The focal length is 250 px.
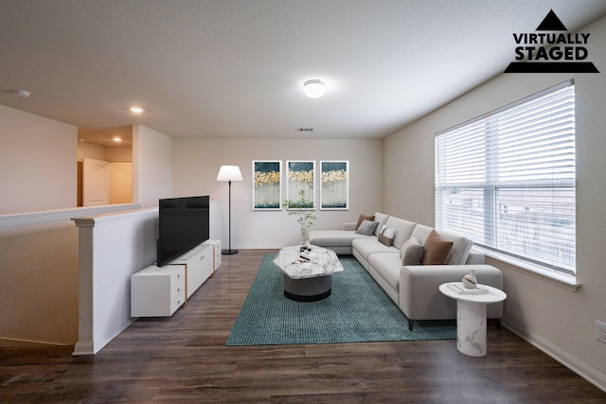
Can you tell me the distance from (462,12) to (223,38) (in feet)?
5.78

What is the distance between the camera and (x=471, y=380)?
178 centimetres

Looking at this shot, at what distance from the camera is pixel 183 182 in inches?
228

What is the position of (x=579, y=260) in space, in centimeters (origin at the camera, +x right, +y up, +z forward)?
(212, -45, 191)

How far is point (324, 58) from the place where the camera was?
2311 millimetres

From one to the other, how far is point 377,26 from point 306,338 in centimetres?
265

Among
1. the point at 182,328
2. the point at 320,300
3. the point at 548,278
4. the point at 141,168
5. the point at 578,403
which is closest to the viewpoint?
the point at 578,403

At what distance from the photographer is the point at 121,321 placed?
8.11 ft

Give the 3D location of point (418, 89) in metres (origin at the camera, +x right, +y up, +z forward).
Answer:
(1.42, 1.38, 3.05)

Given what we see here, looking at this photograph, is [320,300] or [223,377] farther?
[320,300]

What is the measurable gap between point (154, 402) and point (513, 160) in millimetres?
3679

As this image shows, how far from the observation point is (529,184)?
237 centimetres

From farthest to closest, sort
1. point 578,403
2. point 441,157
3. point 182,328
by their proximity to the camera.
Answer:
1. point 441,157
2. point 182,328
3. point 578,403

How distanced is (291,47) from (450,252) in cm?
264

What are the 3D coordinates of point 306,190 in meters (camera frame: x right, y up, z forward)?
(0.08, 0.27, 5.98)

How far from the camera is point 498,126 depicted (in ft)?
9.00

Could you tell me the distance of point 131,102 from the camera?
3422 millimetres

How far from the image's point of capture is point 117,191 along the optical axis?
6.58m

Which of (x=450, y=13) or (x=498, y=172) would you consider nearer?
(x=450, y=13)

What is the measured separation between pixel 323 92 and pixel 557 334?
10.1ft

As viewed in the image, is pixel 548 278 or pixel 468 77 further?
pixel 468 77

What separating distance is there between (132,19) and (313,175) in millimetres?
4496

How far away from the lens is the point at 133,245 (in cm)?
270
